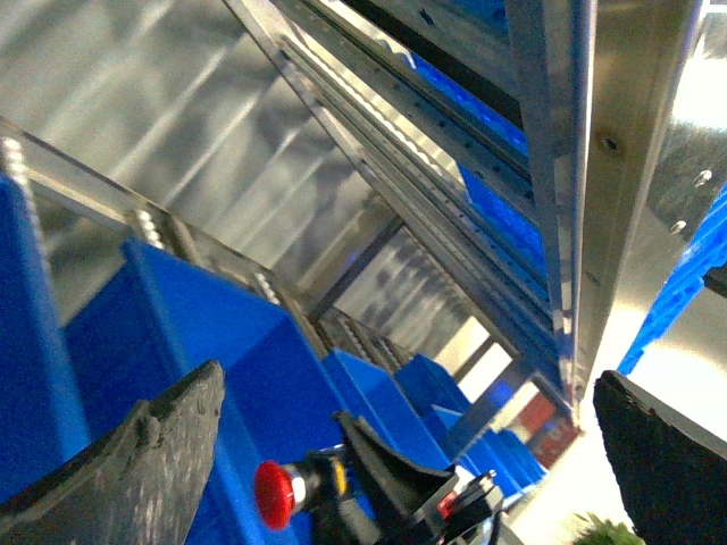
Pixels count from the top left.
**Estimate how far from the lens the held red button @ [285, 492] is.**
About 28.9 centimeters.

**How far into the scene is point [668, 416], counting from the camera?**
Around 8.2 centimeters.

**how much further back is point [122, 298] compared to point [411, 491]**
by 19.7 centimeters

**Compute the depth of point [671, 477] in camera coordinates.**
7.8 centimeters or so.

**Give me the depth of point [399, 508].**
The depth is 27.7 centimeters.

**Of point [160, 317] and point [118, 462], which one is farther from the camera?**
Point [160, 317], it's more distant.

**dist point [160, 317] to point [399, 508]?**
The distance is about 30.1 centimeters.

